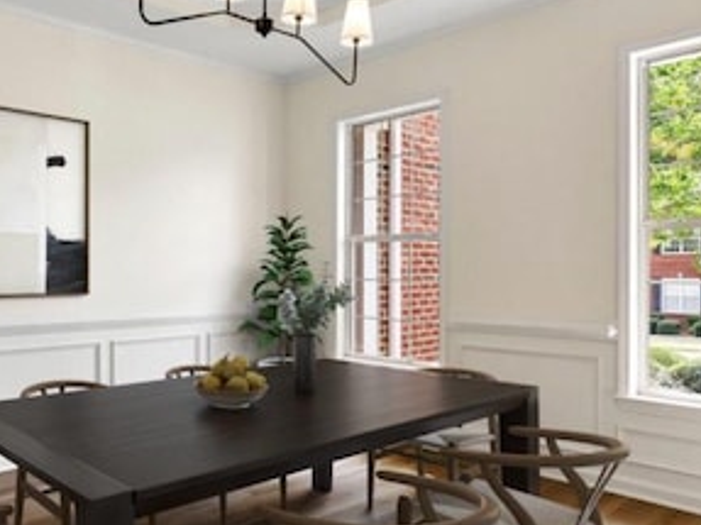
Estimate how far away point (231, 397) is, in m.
2.39
